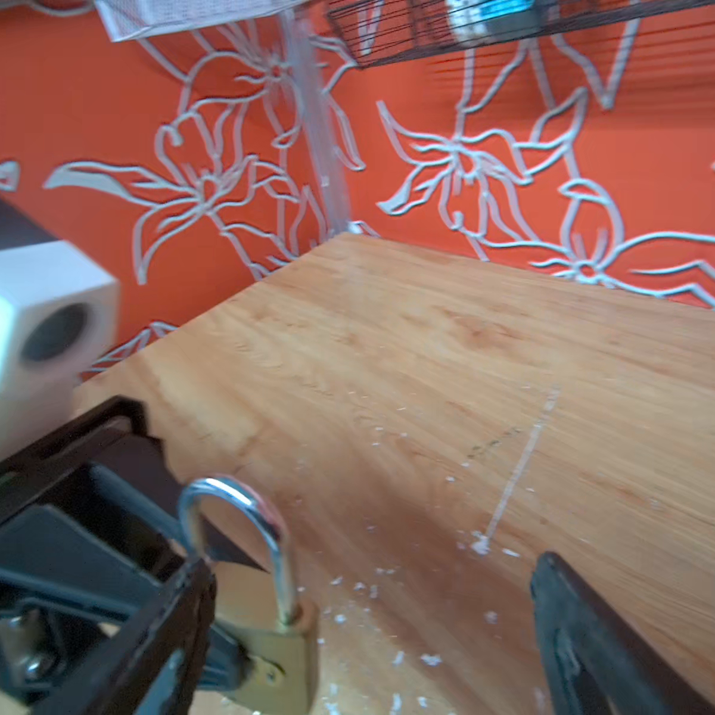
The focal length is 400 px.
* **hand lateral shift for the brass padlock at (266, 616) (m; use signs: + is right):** -0.031
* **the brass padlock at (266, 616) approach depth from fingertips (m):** 0.011
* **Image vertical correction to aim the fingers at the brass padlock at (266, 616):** down
